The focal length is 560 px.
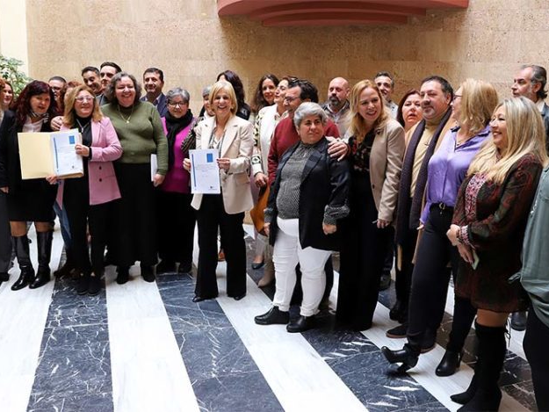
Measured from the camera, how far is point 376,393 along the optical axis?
296 cm

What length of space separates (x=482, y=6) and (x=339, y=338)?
16.1 ft

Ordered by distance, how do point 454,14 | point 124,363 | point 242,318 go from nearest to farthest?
1. point 124,363
2. point 242,318
3. point 454,14

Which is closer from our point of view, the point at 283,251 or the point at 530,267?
the point at 530,267

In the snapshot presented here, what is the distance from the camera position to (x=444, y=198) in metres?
2.89

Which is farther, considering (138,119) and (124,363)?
(138,119)

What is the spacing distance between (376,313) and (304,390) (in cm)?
127

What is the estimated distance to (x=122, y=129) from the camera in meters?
4.59

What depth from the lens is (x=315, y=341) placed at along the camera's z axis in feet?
11.9

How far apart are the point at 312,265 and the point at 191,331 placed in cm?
94

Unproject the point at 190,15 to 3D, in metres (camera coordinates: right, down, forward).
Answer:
(-1.16, -2.62, 7.70)

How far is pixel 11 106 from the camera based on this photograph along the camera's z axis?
4665mm

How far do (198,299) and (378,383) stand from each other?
5.81 feet

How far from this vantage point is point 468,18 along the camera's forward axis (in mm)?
6755

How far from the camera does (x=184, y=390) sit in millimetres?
3015

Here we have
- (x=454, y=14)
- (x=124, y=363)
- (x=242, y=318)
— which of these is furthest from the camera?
(x=454, y=14)

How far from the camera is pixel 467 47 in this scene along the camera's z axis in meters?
6.80

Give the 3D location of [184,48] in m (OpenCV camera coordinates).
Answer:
(-1.26, -2.19, 7.80)

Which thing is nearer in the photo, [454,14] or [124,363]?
[124,363]

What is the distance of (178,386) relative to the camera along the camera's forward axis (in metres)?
3.05

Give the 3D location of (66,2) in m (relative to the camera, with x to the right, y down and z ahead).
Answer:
(-2.96, -2.90, 8.02)

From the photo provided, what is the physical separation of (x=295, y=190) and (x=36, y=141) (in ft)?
6.94

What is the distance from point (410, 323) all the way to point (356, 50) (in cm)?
525
